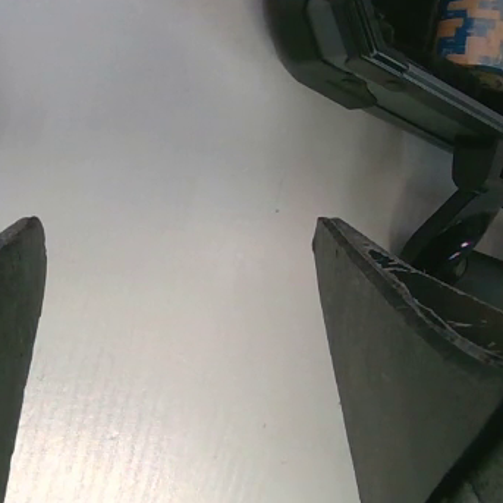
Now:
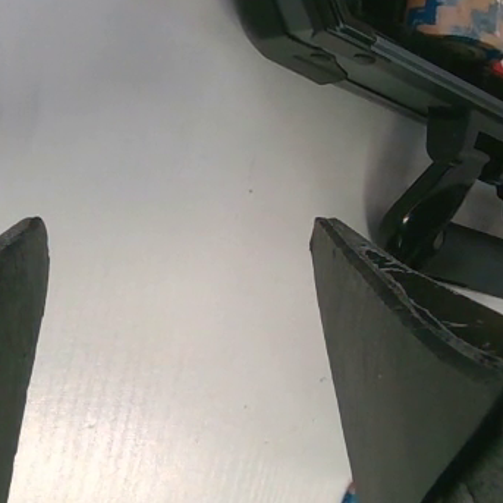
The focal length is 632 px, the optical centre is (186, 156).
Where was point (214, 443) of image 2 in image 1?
[232, 461]
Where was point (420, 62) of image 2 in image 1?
[450, 90]
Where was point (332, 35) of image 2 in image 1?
[365, 62]
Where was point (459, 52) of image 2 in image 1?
[487, 81]
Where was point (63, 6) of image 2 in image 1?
[104, 25]
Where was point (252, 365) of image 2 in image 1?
[273, 385]
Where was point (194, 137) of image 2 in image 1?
[224, 156]
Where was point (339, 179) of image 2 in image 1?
[364, 204]
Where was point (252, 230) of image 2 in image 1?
[277, 250]
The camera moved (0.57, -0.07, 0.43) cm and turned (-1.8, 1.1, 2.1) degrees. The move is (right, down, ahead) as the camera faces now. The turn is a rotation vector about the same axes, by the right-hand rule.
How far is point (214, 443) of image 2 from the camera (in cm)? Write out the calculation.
Match in image 1: (232, 461)
Lens distortion: small
With the camera's turn undone = (232, 461) rotated by (1.8, -1.1, -2.1) degrees = (230, 435)
Disparity in x = 230 - 214 = 16 px
Pixels from centre = 230 - 186 = 44 px
Depth = (focal length × move right - pixels from centre × move ahead) / disparity = (632 × 0.57 - 44 × 0.43) / 16 = (360.24 - 18.92) / 16 = 341.32 / 16 = 21.3 cm
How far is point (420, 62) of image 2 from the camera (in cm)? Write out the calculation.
Match in image 1: (450, 90)
Lens distortion: small
With the camera's turn undone = (450, 90) rotated by (1.8, -1.1, -2.1) degrees = (434, 61)
Disparity in x = 434 - 420 = 14 px
Pixels from centre = 434 - 186 = 248 px
Depth = (focal length × move right - pixels from centre × move ahead) / disparity = (632 × 0.57 - 248 × 0.43) / 14 = (360.24 - 106.64) / 14 = 253.6 / 14 = 18.1 cm
